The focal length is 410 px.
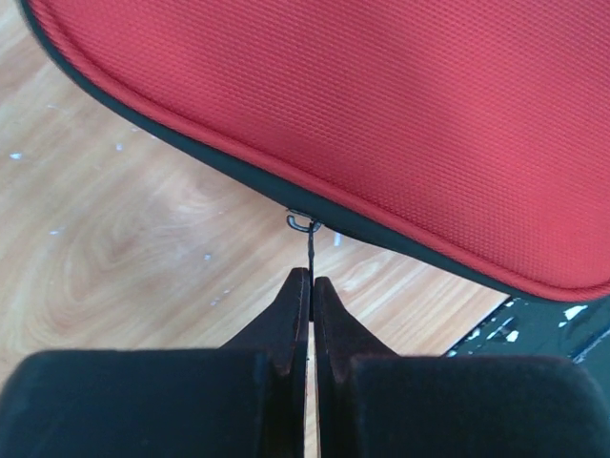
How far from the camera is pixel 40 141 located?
19.9cm

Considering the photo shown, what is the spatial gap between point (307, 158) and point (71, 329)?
6.86 inches

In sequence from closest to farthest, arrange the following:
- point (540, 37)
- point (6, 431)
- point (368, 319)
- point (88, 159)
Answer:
point (6, 431)
point (540, 37)
point (88, 159)
point (368, 319)

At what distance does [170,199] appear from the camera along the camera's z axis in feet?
0.695

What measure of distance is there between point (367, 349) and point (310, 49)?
77mm

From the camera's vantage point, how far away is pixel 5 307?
20.9cm

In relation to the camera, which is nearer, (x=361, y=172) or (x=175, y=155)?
(x=361, y=172)

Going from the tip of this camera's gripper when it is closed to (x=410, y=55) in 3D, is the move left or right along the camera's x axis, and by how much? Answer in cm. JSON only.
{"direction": "right", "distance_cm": 2.5}

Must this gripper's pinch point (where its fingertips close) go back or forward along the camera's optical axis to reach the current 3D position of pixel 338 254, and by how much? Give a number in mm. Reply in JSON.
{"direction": "forward", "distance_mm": 80}

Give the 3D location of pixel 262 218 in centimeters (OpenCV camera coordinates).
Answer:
(-2.2, -0.6, 22.0)

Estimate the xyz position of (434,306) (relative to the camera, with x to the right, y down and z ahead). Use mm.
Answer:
(77, 46, 242)

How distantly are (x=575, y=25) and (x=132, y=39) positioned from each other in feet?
0.388

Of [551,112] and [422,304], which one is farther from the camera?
[422,304]

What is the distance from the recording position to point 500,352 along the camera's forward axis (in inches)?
10.02

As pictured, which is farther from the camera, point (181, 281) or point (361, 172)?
point (181, 281)

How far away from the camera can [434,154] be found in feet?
0.363

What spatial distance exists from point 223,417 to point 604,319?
30.8cm

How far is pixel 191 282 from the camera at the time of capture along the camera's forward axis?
0.220 meters

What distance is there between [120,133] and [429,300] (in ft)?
0.625

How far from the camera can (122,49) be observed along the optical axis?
0.117 m

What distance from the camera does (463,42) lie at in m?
0.104

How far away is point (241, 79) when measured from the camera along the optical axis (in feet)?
0.369

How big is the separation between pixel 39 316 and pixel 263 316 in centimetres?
16.8

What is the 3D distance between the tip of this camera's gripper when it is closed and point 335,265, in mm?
82

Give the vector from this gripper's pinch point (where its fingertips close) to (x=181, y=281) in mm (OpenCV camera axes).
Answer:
(-68, 8, 70)

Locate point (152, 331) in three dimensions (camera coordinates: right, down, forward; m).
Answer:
(-0.082, 0.055, 0.221)

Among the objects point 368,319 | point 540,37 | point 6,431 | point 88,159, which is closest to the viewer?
point 6,431
